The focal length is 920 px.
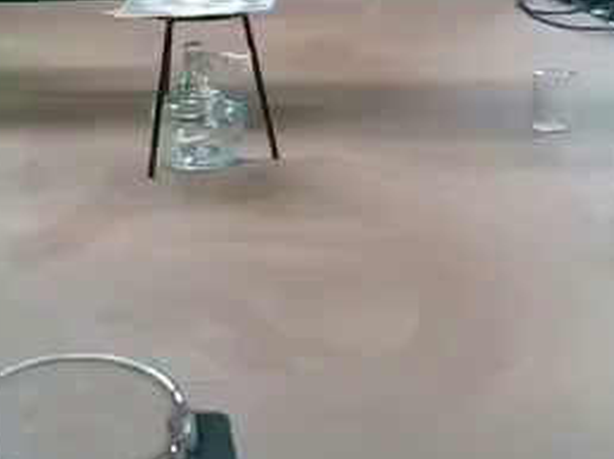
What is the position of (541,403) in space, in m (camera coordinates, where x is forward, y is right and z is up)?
(0.433, 0.099, -0.074)

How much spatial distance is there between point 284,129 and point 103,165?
0.186 meters

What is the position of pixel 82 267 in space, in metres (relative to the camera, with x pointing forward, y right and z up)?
(0.551, -0.136, -0.023)

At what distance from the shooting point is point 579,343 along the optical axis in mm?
487

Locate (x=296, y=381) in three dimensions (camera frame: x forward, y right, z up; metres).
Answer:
(0.441, -0.007, -0.069)

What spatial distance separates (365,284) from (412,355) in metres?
0.083

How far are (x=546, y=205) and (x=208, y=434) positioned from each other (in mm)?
572

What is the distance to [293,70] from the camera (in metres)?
1.126

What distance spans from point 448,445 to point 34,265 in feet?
0.906

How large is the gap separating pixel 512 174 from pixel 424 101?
0.253m

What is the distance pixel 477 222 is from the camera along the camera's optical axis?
25.45 inches

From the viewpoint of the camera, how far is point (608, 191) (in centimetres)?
71.3

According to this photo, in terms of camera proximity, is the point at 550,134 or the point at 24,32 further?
the point at 24,32

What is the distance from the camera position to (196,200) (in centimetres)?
67.5

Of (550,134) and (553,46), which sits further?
(553,46)

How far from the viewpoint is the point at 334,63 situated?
1177 millimetres

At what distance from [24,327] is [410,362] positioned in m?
0.196

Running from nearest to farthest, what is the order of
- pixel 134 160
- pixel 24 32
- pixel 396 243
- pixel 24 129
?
pixel 396 243 → pixel 134 160 → pixel 24 129 → pixel 24 32

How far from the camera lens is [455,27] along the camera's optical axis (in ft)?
4.758

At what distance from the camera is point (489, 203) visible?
2.244 feet

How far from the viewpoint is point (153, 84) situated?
105.1cm

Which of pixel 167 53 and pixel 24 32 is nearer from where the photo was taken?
pixel 167 53

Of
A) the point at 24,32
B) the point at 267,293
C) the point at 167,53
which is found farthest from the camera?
the point at 24,32
